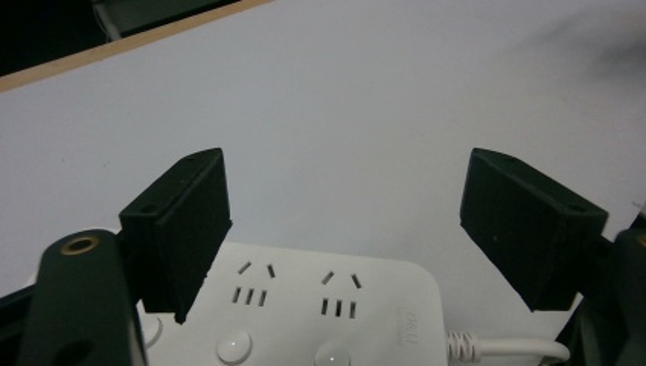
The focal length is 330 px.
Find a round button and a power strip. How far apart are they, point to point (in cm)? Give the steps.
Round button: pixel (233, 343), depth: about 14.3 cm
Power strip: pixel (294, 308), depth: about 15.2 cm
Gap in the image plane: about 2.8 cm
Depth gap = 15.2 - 14.3 = 0.9 cm
Total distance = sqrt(gap in the image plane^2 + depth gap^2) = sqrt(2.8^2 + 0.9^2) = 2.9 cm
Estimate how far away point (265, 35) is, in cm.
44.2
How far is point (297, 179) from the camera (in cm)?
25.2
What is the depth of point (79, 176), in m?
0.27
